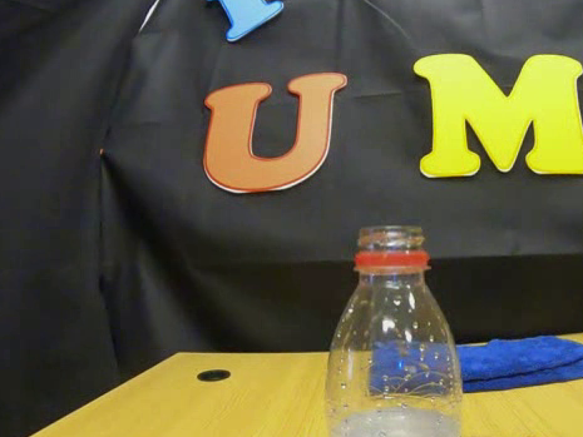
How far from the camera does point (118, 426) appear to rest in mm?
358

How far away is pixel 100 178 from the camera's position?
78.9 centimetres

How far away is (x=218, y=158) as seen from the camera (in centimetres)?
75.7

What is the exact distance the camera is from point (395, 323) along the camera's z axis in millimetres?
130

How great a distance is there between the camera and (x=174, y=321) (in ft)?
2.44

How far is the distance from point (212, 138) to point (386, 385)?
0.72 m

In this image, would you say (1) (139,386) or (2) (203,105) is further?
(2) (203,105)

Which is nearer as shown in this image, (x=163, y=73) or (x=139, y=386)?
(x=139, y=386)

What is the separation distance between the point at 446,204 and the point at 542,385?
0.36 meters

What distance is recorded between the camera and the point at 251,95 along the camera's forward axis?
77.8 centimetres

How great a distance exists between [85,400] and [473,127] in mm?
917

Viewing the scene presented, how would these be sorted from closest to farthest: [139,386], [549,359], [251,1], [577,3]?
[549,359], [139,386], [577,3], [251,1]

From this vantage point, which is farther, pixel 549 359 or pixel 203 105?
pixel 203 105

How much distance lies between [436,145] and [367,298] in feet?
1.87

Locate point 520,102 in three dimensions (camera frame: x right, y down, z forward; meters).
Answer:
(0.386, -0.259, 0.612)

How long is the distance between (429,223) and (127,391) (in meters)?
0.54

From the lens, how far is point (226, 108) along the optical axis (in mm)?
785

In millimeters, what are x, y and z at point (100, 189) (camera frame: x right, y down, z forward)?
(-407, -84, 783)

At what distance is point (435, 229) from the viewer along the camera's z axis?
608 mm

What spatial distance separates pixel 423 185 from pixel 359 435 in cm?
56.7

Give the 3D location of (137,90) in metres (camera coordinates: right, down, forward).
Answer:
(-0.374, -0.339, 0.844)

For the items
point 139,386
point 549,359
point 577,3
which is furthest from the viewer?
point 577,3

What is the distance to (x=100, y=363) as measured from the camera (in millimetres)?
695
